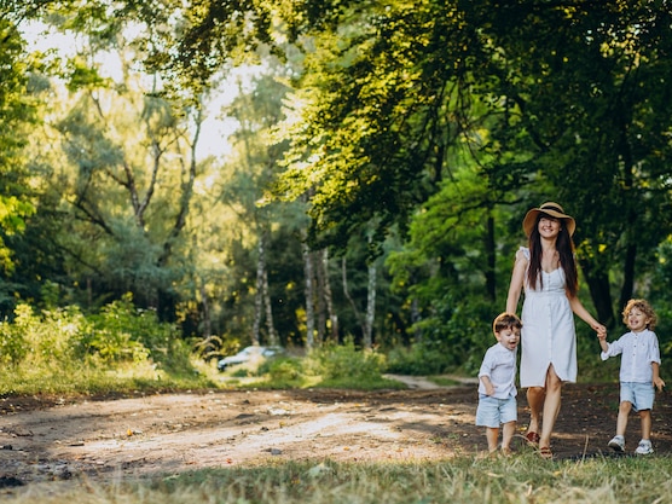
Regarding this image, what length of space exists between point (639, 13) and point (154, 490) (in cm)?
1038

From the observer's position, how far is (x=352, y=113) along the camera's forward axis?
49.1ft

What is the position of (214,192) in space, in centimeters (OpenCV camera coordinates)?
(-652, -318, 4467)

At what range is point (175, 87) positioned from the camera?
12.8m

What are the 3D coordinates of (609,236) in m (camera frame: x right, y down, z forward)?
(5.84, -0.34, 17.76)

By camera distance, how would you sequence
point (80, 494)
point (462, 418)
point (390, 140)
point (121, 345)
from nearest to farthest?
point (80, 494), point (462, 418), point (390, 140), point (121, 345)

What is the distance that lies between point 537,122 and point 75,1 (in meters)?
8.73

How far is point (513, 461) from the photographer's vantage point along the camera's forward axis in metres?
5.75

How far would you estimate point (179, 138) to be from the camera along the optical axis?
42418 millimetres

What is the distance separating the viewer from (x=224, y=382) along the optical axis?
19879mm

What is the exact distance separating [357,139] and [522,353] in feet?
27.4

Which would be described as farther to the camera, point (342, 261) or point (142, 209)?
point (342, 261)

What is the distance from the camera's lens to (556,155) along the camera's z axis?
1612 centimetres

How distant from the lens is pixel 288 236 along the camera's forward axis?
157ft

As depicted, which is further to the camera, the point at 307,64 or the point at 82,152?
the point at 82,152

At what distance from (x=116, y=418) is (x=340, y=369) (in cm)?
1142

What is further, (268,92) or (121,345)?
(268,92)

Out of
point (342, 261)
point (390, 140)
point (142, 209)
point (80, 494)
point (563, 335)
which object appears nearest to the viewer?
point (80, 494)

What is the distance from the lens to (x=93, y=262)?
36.4m

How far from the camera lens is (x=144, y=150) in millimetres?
40170

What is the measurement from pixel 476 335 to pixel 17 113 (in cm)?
1408

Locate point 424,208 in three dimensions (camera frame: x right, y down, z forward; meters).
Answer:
(2.56, -1.26, 24.03)

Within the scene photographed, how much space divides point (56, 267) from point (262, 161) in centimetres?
1077
